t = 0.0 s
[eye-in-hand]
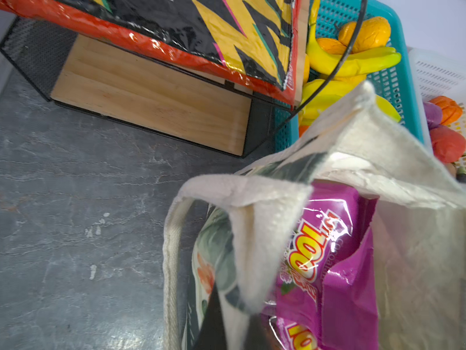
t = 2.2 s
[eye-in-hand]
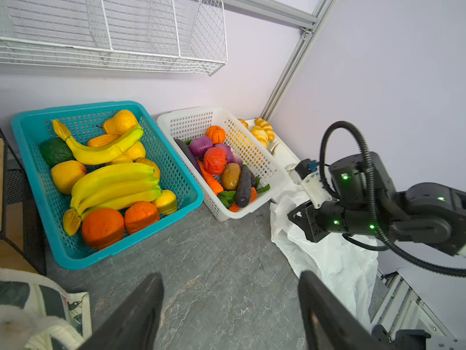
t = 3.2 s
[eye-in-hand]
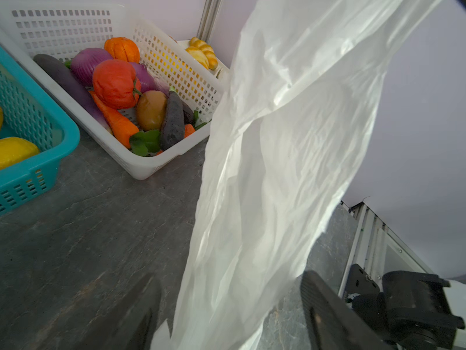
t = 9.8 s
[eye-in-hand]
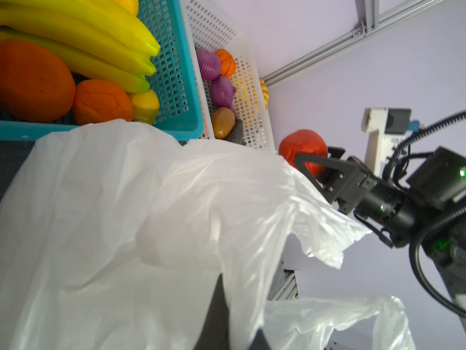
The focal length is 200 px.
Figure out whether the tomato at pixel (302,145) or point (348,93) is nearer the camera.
tomato at pixel (302,145)

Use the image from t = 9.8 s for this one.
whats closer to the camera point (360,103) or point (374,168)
point (374,168)

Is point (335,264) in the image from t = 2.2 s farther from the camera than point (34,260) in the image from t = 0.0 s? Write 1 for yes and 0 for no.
1

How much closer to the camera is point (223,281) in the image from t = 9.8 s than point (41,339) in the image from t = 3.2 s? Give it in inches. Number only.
4.7

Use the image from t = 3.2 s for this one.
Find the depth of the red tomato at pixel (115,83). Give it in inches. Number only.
11.9

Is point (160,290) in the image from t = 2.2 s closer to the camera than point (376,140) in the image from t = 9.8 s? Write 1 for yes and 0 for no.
1

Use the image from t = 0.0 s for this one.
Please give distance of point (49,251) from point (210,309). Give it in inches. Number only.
11.4

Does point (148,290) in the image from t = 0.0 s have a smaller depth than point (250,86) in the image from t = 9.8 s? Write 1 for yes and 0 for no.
1

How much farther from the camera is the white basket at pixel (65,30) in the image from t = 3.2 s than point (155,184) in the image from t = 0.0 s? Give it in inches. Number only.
2.2

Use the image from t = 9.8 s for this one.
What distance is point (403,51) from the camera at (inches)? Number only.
23.6

